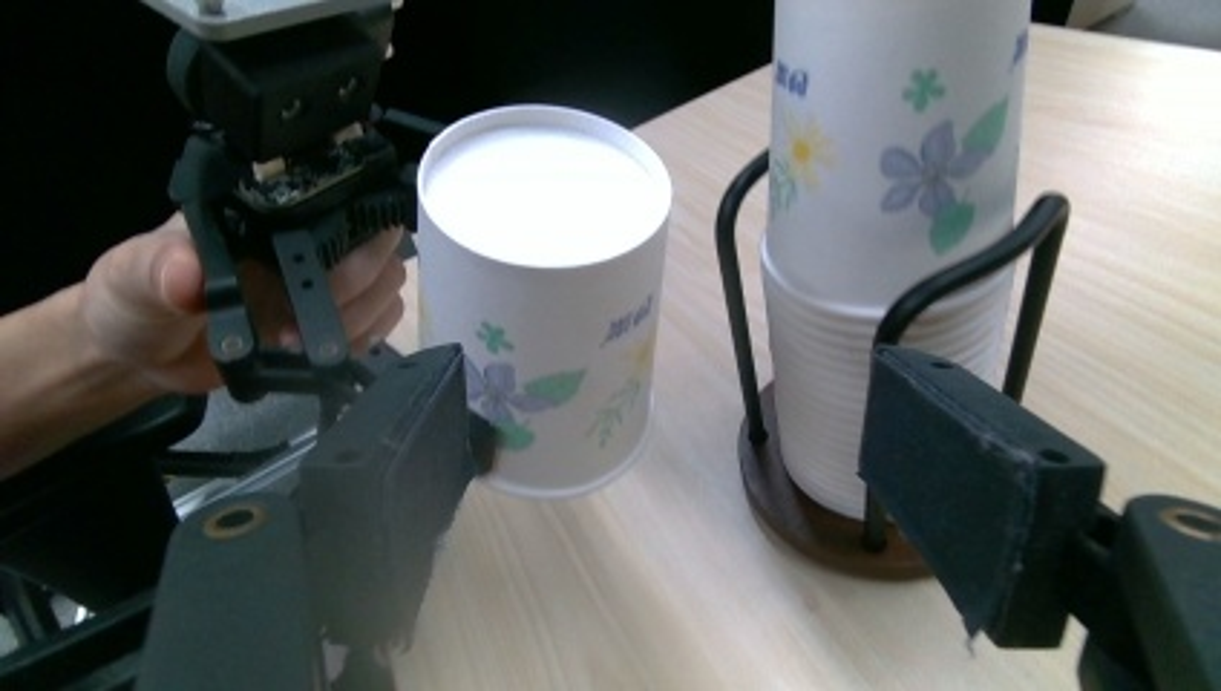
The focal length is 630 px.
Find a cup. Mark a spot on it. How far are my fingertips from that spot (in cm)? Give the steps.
Where the fingertips would meet: pixel (658, 381), depth: about 11.2 cm
Cup: pixel (548, 303), depth: about 12.1 cm
Ahead = object depth - fingertip depth = 12.1 - 11.2 = 0.9 cm
Right of the fingertips: about -2.1 cm
Down from the fingertips: about -1.4 cm
Total distance = sqrt(ahead^2 + right^2 + down^2) = sqrt(0.9^2 + (-2.1)^2 + (-1.4)^2) = 2.7 cm
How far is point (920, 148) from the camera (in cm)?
14.2
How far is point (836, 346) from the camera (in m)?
0.18
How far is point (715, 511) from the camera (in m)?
0.26
